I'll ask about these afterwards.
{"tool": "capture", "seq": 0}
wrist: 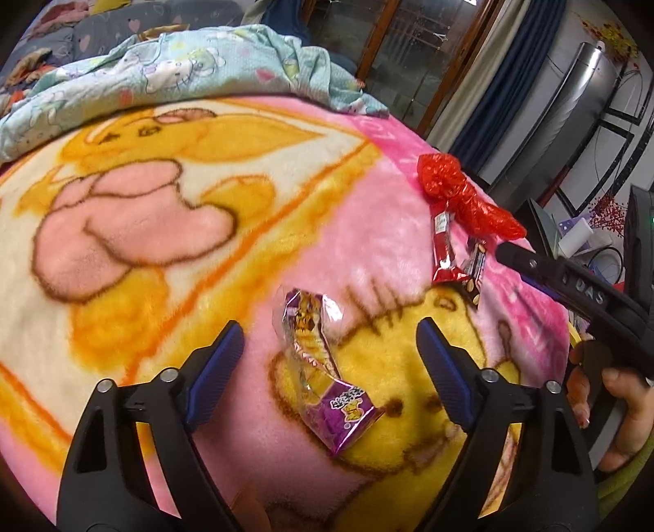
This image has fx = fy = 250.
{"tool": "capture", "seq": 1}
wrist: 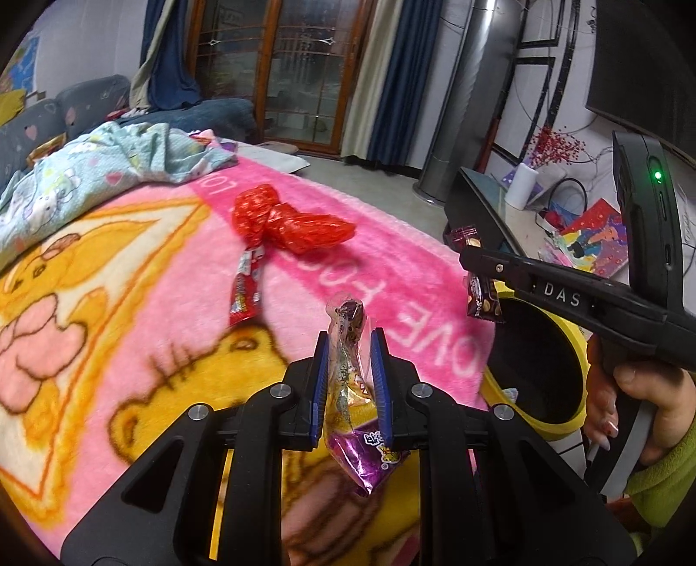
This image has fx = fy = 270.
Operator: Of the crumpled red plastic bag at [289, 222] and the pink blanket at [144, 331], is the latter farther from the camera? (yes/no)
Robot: no
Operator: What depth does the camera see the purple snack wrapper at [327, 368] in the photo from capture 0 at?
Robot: 10.8 centimeters
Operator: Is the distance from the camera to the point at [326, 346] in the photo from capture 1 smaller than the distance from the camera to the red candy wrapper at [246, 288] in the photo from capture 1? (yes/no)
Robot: yes
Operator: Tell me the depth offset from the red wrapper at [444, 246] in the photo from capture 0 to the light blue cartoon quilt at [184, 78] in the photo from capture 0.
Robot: 4.5 centimeters
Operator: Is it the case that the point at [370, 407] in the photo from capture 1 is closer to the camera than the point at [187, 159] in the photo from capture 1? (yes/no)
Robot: yes
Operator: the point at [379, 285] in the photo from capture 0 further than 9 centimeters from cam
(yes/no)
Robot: yes
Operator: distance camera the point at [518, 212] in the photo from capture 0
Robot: 111.0 centimeters
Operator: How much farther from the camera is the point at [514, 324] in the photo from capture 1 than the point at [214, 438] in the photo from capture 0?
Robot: 33.9 centimeters
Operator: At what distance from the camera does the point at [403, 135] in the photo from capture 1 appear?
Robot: 188.7 centimeters
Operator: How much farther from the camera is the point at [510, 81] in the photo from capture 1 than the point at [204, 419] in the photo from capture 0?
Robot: 121.3 centimeters
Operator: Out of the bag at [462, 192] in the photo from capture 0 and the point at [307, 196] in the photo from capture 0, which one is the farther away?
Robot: the bag at [462, 192] in the photo from capture 0
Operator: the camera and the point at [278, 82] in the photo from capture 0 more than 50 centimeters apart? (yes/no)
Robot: no
